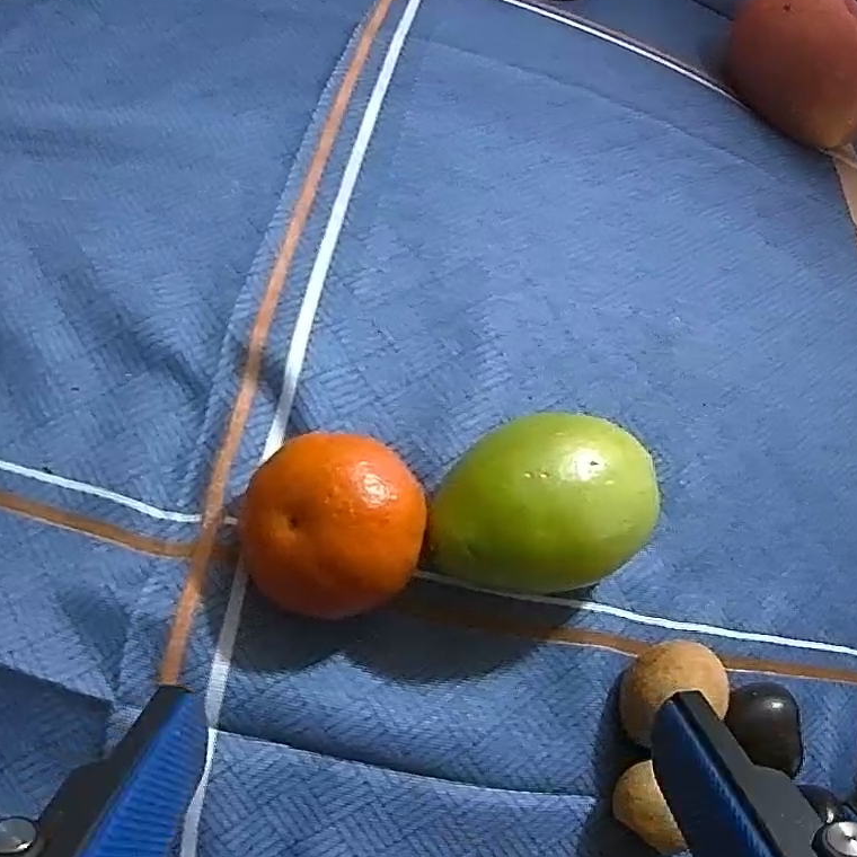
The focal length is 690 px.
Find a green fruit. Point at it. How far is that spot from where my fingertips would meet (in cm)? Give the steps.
Where the fingertips would meet: at (421, 685), depth ≈ 13.1 cm
Green fruit: at (546, 503), depth ≈ 12.8 cm
Forward = object depth − fingertip depth = 12.8 − 13.1 = -0.3 cm
Right of the fingertips ≈ 2.3 cm
Down from the fingertips ≈ -3.5 cm
Straight-line distance = √(forward² + right² + down²) = √((-0.3)² + 2.3² + (-3.5)²) = 4.2 cm
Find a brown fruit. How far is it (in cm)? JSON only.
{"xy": [809, 61], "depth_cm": 20.0}
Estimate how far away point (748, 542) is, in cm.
17.5
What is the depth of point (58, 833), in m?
0.08
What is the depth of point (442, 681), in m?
0.15
